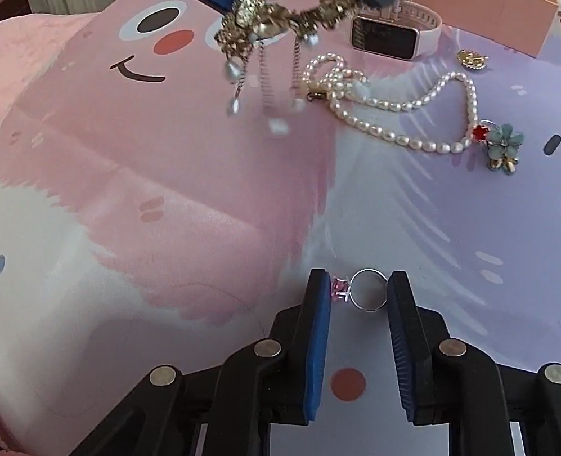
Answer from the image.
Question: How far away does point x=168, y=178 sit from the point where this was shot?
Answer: 0.17 metres.

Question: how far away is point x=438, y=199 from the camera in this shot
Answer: 0.14 metres.

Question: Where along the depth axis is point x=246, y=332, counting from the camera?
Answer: 0.13 metres.

